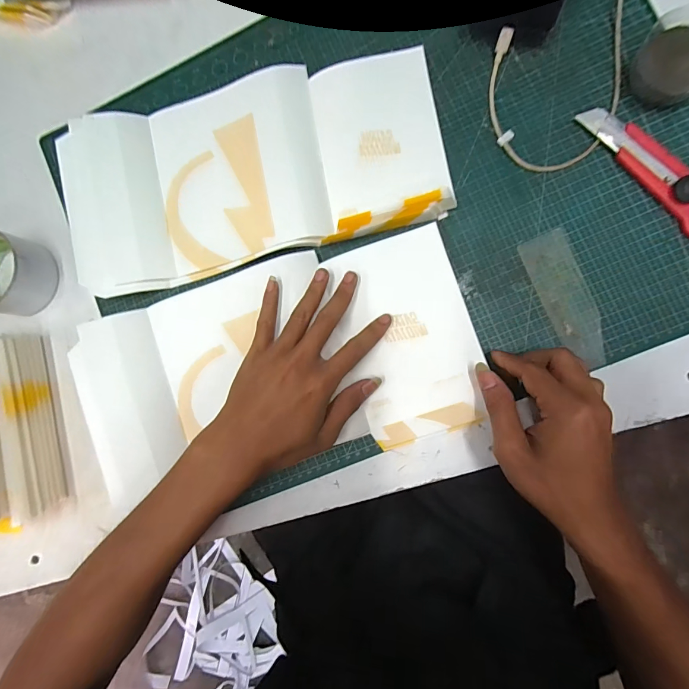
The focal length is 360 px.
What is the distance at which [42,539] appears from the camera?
1.256ft

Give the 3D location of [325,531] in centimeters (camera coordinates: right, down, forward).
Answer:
(-2.3, 22.8, 43.9)

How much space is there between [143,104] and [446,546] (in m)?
0.576

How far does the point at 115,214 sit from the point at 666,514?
1.290 m

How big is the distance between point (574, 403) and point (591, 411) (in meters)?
0.012

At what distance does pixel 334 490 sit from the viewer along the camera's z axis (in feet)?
1.116

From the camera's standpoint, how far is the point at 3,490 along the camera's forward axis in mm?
339

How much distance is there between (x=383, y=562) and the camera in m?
0.409

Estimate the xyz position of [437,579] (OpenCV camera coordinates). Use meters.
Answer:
(0.099, 0.250, 0.383)

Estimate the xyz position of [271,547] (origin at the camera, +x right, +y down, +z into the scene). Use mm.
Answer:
(-94, 263, 466)

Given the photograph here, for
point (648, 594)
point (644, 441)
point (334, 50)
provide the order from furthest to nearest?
point (644, 441)
point (334, 50)
point (648, 594)

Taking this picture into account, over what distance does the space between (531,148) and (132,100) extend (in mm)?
411

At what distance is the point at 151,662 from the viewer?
1088 mm

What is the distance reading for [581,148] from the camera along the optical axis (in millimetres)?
324

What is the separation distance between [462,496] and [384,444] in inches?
5.73

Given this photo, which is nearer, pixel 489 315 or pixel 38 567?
pixel 489 315

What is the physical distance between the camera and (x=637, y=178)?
1.033ft

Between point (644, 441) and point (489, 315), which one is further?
point (644, 441)

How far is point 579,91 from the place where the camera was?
33.1 centimetres

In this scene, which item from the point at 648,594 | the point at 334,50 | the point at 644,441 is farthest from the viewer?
the point at 644,441

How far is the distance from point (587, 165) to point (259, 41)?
345 millimetres

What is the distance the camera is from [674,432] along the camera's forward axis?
906mm
